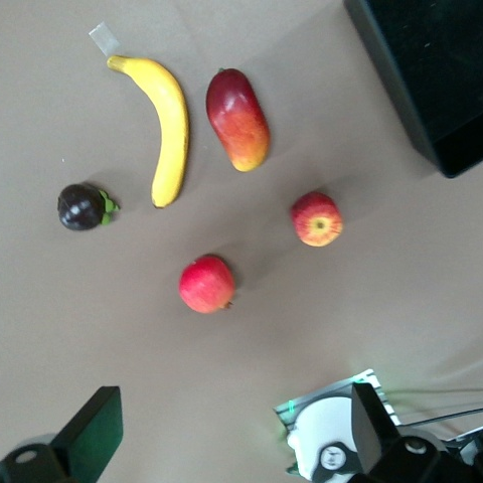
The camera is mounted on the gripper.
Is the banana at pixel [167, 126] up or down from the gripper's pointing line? up
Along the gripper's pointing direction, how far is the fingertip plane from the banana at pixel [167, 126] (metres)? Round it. 0.33
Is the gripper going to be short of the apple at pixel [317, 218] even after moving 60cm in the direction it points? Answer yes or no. No
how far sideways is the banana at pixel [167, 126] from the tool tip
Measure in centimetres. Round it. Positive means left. 11
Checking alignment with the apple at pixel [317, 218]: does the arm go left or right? right
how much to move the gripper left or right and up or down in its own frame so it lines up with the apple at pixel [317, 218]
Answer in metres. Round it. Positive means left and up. [-0.08, 0.07]
